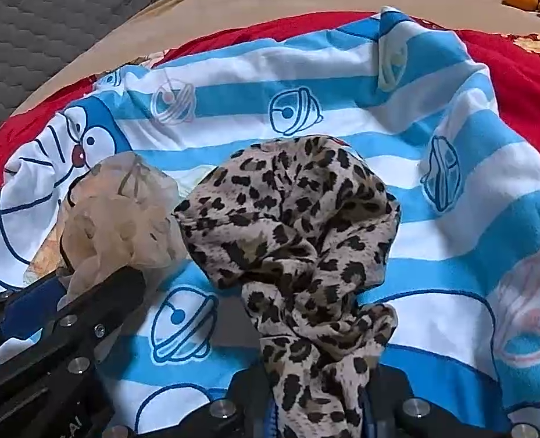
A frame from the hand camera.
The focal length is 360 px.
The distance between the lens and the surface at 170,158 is 24.0 cm.
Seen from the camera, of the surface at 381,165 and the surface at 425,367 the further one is the surface at 381,165.
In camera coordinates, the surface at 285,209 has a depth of 10.6 cm.
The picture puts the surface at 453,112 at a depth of 14.3 cm.
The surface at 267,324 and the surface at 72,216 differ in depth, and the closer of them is the surface at 267,324.
